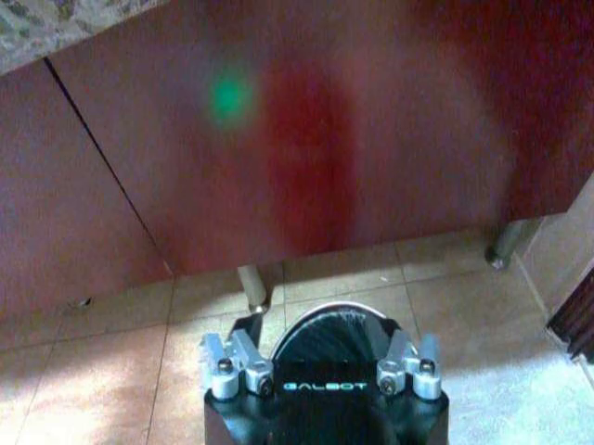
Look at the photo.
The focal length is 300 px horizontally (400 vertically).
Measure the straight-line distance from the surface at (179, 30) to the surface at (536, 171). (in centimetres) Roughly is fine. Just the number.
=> 57
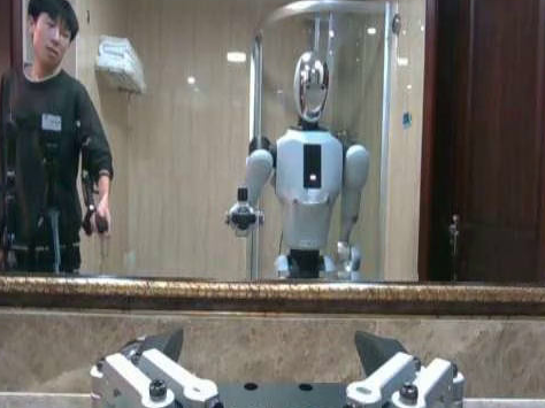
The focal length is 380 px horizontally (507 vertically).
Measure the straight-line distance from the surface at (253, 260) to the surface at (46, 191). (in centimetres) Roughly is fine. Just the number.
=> 151
